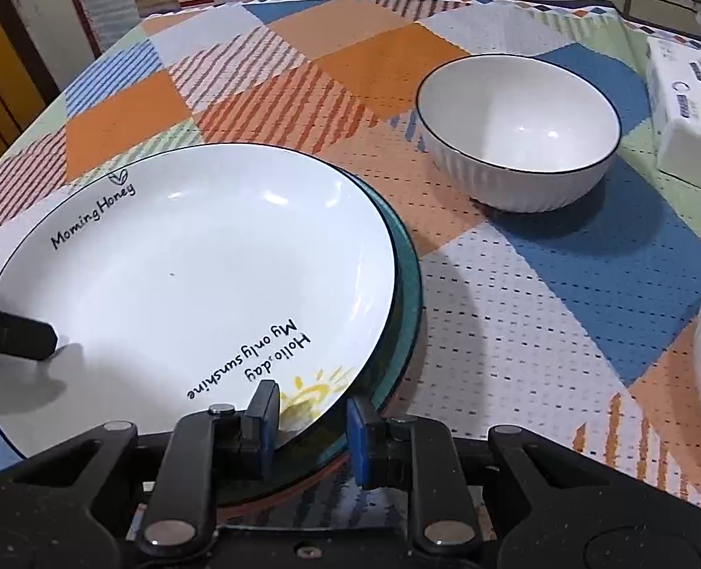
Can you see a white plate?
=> yep
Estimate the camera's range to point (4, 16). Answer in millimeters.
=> Estimated at 479 millimetres.
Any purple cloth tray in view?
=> nope
